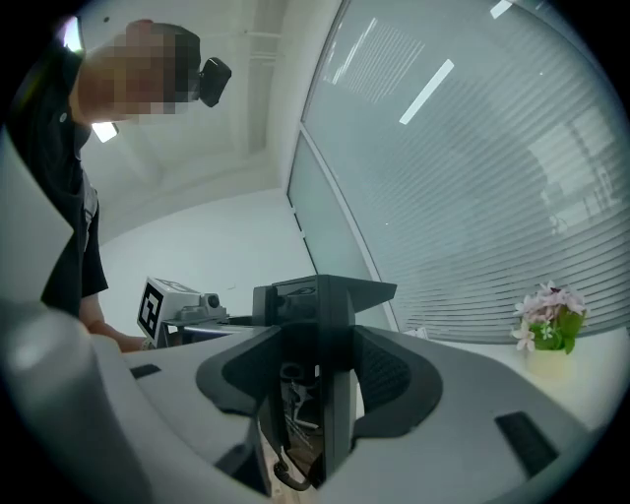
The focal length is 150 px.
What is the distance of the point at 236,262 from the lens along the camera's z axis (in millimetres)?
1516

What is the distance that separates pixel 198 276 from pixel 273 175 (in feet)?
5.722

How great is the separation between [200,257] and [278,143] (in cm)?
168.1

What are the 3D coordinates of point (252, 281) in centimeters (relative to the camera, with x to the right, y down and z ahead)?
(-67.4, 32.6, 150.1)

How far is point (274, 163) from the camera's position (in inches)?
80.37

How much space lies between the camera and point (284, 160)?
157.3 centimetres

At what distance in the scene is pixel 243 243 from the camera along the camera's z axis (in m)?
1.594

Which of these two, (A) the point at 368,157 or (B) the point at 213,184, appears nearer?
(A) the point at 368,157

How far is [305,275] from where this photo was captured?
1.654m

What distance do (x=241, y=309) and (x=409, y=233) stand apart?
1578 mm

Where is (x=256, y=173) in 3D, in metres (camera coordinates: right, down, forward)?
(-0.923, -1.201, 2.080)

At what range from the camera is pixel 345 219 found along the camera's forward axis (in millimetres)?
901

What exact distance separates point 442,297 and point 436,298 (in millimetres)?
27

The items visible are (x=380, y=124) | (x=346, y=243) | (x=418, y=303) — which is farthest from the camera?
(x=346, y=243)

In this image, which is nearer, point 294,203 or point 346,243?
point 346,243

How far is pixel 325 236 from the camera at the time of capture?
1232 millimetres

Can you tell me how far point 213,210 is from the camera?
161.6 cm

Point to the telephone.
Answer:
(294, 408)
